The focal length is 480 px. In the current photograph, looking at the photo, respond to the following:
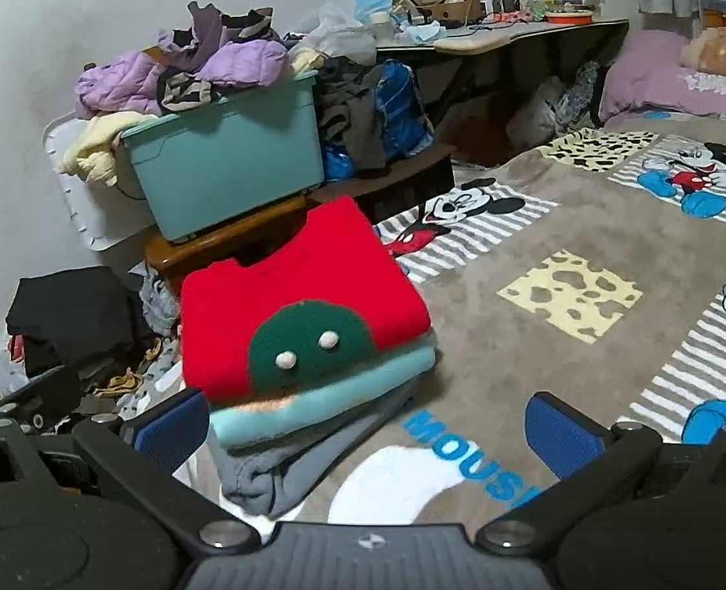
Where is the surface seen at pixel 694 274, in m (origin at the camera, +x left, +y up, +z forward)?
(-0.412, 0.022, 0.502)

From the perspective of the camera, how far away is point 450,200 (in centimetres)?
76.8

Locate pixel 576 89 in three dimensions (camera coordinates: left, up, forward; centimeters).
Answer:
(-75.3, 72.2, 148.6)

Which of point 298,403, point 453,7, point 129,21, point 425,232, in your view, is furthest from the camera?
point 453,7

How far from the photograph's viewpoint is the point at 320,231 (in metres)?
0.457

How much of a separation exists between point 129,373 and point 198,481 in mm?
805

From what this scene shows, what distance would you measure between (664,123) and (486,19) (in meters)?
0.841

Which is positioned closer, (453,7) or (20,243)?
(20,243)

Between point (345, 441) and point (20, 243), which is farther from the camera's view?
point (20, 243)

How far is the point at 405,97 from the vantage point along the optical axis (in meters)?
1.212

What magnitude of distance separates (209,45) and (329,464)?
0.928 metres

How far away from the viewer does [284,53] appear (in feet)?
3.009

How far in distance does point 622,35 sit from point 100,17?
5.794ft

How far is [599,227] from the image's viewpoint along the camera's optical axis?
24.75 inches

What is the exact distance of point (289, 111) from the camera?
3.429ft

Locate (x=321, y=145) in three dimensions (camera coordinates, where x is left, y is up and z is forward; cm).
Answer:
(10.7, 38.4, 120.6)

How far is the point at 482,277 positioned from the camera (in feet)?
1.907

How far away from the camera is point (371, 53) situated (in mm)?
1232

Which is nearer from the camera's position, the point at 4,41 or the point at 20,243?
the point at 4,41

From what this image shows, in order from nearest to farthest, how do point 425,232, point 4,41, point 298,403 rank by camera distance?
point 298,403, point 425,232, point 4,41

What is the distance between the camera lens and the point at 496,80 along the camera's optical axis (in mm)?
1868

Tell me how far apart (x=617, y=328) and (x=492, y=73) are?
172.8 cm

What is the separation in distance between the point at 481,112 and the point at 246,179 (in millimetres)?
1190
